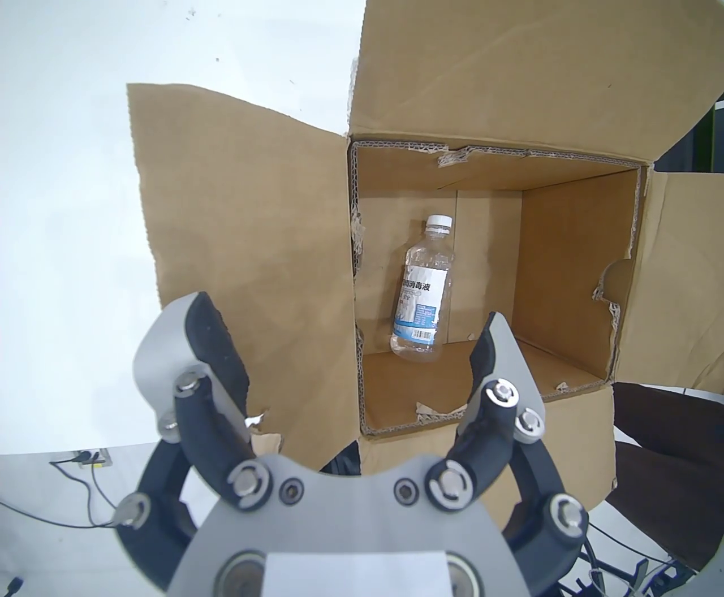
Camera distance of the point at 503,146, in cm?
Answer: 20.3 centimeters
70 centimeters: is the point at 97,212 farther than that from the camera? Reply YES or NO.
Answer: NO
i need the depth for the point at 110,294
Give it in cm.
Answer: 30.1 centimeters
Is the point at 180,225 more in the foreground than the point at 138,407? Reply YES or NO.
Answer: YES
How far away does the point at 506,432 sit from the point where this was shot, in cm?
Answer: 7.2 centimeters
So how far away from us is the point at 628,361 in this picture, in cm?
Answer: 28.0 centimeters
